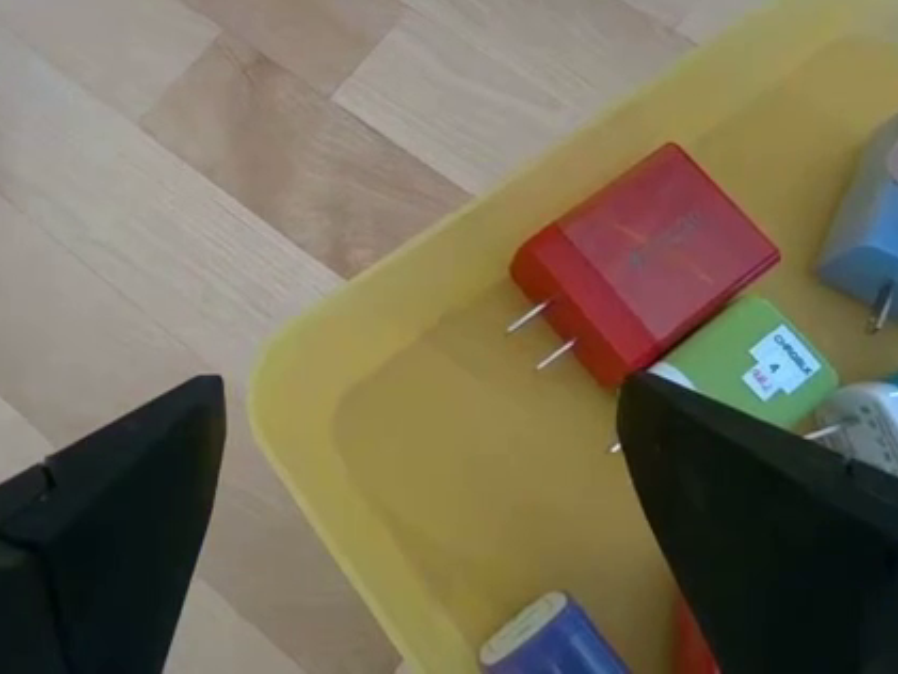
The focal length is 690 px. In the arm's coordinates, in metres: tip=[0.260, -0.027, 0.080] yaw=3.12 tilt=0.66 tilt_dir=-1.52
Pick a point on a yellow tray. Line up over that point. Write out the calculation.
Yellow tray: pixel (391, 408)
Where the gripper would land: (426, 452)
Offset right in the picture ~ -0.010 m
Offset up in the picture ~ 0.013 m
Picture right, in the arm's axes = (cos(yaw), sin(yaw)) = (cos(3.12), sin(3.12)) = (-1.000, 0.022)
Picture up, in the arm's axes = (-sin(yaw), cos(yaw)) = (-0.022, -1.000)
Move = offset right * picture right + offset up * picture up = -0.010 * (-1.000, 0.022) + 0.013 * (-0.022, -1.000) = (0.010, -0.013) m
New position = tip + move = (0.260, -0.027) + (0.010, -0.013) = (0.270, -0.040) m
Distance to move = sqrt(0.010**2 + (-0.013)**2) = 0.016 m
Lined up before the move (within 0.02 m)? 0.016 < 0.02, so yes
